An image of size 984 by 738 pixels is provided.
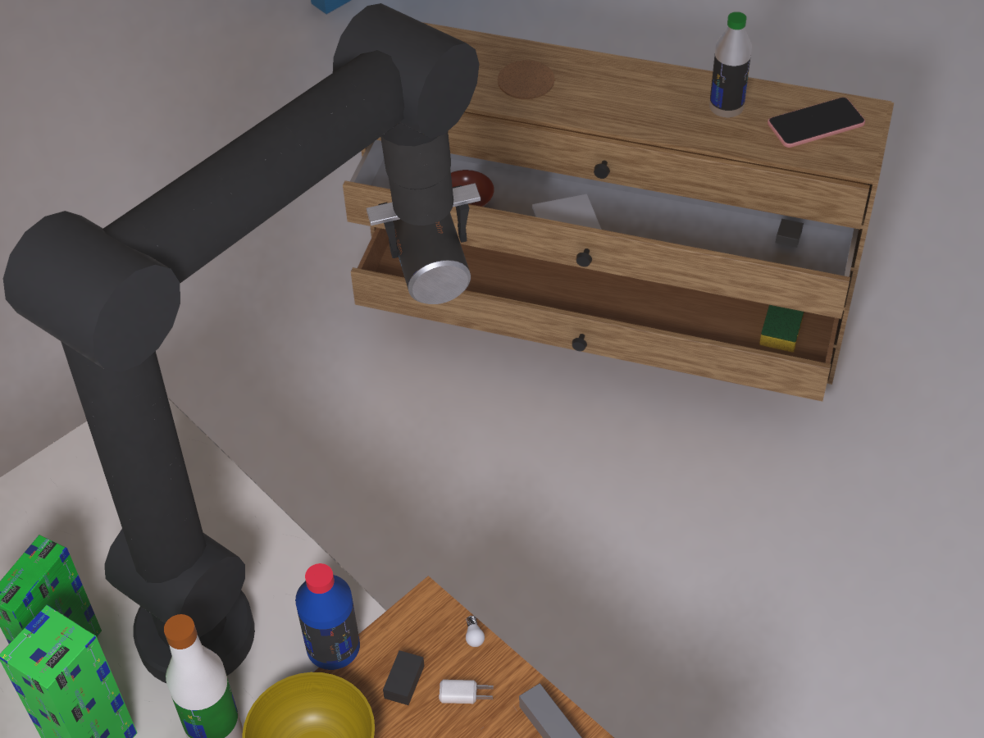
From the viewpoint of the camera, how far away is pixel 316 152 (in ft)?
4.870

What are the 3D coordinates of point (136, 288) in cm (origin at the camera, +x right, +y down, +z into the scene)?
(-30.0, -6.8, 132.4)

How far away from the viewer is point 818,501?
109.31 inches

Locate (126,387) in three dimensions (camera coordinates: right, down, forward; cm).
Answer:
(-32.9, 1.7, 141.4)

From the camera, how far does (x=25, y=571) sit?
5.463ft

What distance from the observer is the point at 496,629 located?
2.626 meters

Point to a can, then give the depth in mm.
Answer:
(432, 261), 1780 mm

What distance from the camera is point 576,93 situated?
269.9cm

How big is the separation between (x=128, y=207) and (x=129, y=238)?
199.6 centimetres

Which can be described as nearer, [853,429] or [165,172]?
[853,429]

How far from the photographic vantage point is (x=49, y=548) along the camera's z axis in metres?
1.682

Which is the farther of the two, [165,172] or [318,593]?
[165,172]

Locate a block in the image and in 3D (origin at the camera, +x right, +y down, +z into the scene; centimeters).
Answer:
[403, 677], at (-9.8, 34.3, 174.6)

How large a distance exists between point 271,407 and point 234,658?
47.66 inches

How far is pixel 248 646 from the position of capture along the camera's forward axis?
1784mm

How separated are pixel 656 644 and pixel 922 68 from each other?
5.286ft

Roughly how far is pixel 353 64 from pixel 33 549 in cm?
62.2

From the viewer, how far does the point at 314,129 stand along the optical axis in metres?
1.486

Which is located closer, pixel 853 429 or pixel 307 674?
pixel 307 674
